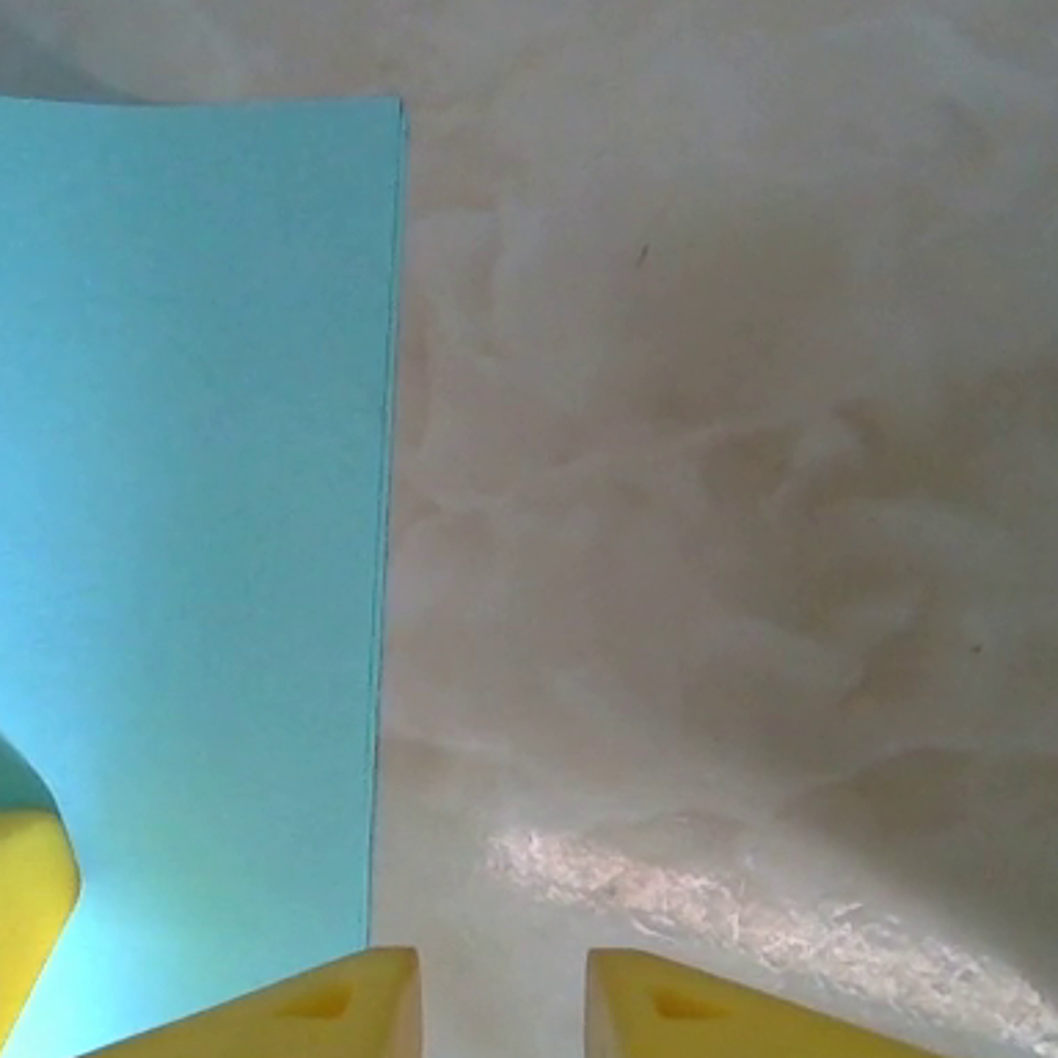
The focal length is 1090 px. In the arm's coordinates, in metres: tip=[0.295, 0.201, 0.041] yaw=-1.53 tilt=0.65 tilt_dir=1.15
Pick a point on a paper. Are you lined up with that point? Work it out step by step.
Paper: pixel (103, 326)
Spot straight below the gripper: (663, 872)
Offset right in the image ≈ -0.080 m
Offset up in the image ≈ 0.061 m
Image right, in the arm's axes = (cos(yaw), sin(yaw)) = (cos(-1.53), sin(-1.53)) = (0.041, -0.999)
Image up, in the arm's axes = (-sin(yaw), cos(yaw)) = (0.999, 0.041)
Move = offset right · image right + offset up · image up = -0.080 · (0.041, -0.999) + 0.061 · (0.999, 0.041) = (0.058, 0.082) m
New position = tip + move = (0.295, 0.201) + (0.058, 0.082) = (0.353, 0.283) m
Distance to move = √(0.058² + 0.082²) = 0.100 m
Lined up (within 0.02 m)? 0.100 ≥ 0.02, so no
